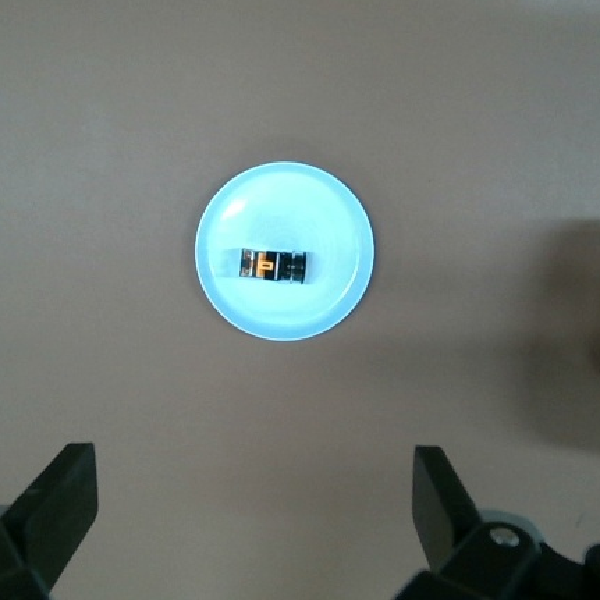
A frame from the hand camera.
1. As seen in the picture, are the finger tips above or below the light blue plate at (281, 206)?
below
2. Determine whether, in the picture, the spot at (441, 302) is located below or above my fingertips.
above
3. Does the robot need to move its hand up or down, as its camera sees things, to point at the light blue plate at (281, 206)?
up
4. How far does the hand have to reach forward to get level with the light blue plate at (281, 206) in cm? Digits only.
41.8
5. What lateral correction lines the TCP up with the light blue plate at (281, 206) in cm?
right 0.3
